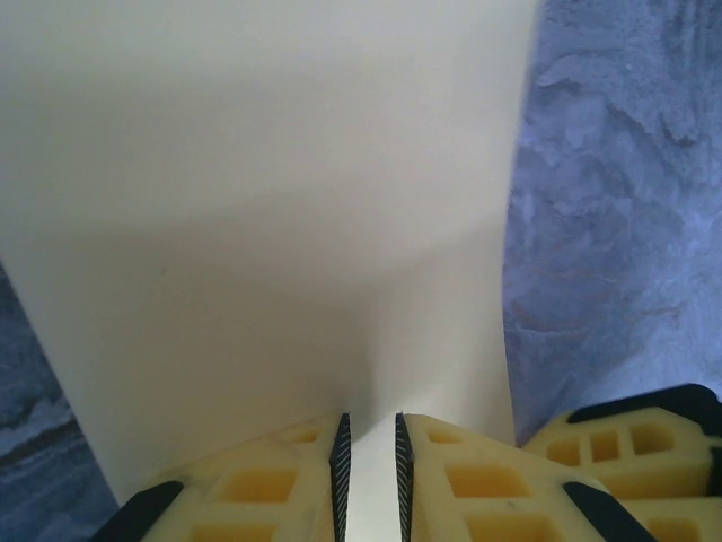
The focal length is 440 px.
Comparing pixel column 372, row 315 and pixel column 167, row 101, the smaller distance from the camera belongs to pixel column 167, row 101.
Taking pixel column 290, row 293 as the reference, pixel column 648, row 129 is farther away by three inches.
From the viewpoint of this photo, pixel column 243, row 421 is three inches away.
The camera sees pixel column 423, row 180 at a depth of four inches.
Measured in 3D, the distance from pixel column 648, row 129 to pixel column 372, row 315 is five inches.
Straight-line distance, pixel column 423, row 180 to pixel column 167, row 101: two inches.
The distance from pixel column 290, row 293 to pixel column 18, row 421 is two inches.
